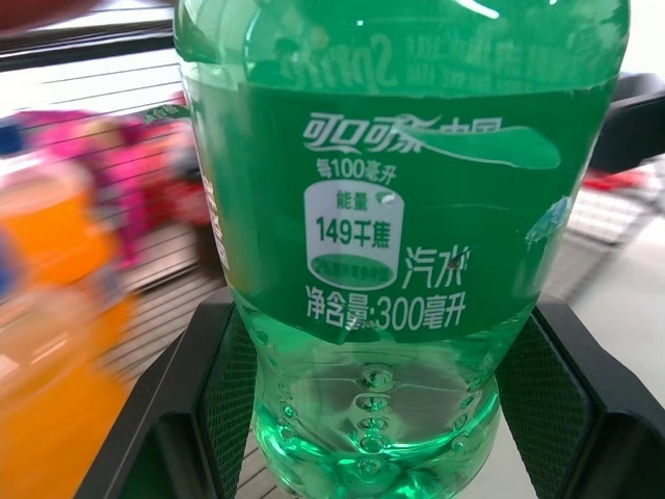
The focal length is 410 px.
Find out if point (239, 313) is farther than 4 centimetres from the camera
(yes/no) Yes
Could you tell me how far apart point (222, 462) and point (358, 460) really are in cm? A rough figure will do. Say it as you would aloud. Three centimetres
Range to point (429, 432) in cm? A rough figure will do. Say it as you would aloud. Eight centimetres
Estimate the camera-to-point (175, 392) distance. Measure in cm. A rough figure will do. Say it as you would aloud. Six centimetres
